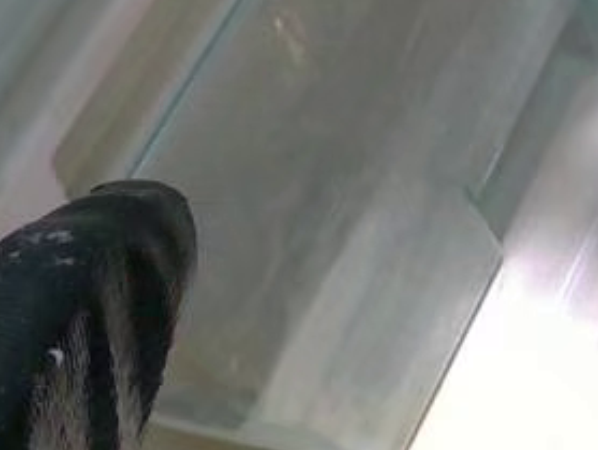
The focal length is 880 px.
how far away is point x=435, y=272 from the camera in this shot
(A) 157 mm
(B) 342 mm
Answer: (B)
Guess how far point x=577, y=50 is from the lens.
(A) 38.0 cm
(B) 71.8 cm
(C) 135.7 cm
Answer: (A)
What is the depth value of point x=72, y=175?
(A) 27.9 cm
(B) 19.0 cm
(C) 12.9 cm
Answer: (B)
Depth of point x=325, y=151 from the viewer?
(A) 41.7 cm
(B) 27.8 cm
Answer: (B)
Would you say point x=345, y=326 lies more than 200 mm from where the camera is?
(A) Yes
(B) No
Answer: (A)
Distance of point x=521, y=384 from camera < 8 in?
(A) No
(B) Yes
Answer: (A)
